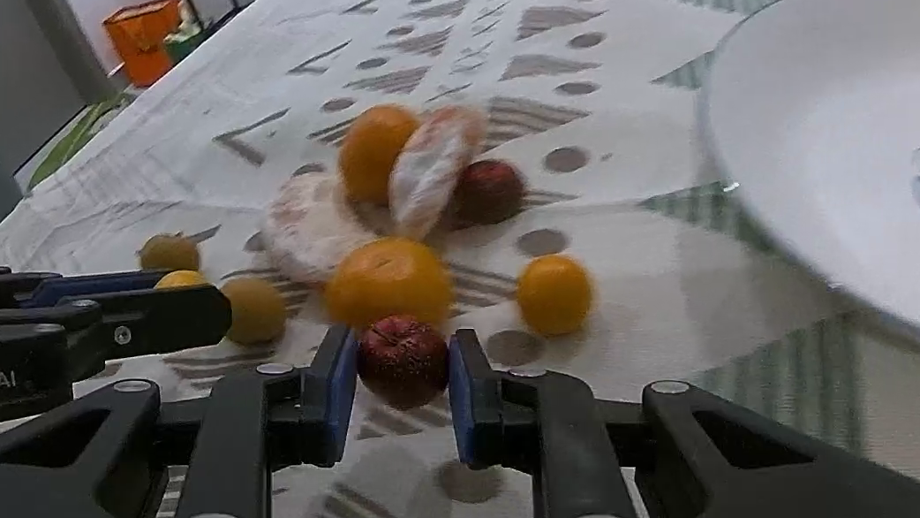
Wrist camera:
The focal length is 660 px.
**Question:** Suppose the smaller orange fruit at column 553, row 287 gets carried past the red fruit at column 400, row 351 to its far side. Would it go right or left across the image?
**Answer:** left

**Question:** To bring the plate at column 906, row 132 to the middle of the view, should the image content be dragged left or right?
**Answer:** left

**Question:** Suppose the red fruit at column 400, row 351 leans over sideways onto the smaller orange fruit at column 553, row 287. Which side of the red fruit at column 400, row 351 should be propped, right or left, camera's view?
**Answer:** right

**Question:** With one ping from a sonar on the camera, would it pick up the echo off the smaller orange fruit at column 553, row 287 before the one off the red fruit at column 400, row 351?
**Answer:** no

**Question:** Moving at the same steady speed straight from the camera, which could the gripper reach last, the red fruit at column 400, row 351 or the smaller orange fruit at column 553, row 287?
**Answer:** the smaller orange fruit

